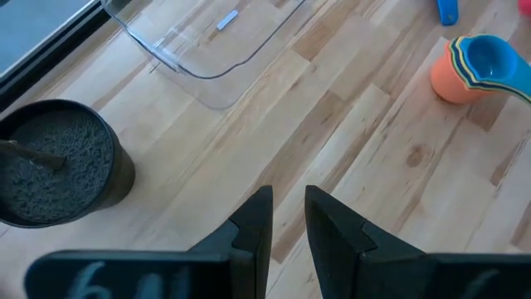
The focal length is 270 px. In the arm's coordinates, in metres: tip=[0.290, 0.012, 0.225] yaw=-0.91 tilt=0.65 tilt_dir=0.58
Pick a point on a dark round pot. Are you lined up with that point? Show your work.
Dark round pot: at (54, 162)
Where the gripper would land, going straight down: (264, 223)
Error right in the picture ≈ -0.203 m
Error up in the picture ≈ 0.052 m
Picture right, in the arm's axes = (cos(yaw), sin(yaw)) = (cos(-0.91), sin(-0.91)) = (0.614, -0.790)
Picture up, in the arm's axes = (-sin(yaw), cos(yaw)) = (0.790, 0.614)
Move = error right × picture right + error up × picture up = -0.203 × (0.614, -0.790) + 0.052 × (0.790, 0.614) = (-0.084, 0.192) m
Target = tip + move = (0.290, 0.012) + (-0.084, 0.192) = (0.206, 0.204) m
Length of the move = √((-0.084)² + 0.192²) = 0.210 m
Lined up (within 0.02 m)? 0.210 ≥ 0.02, so no
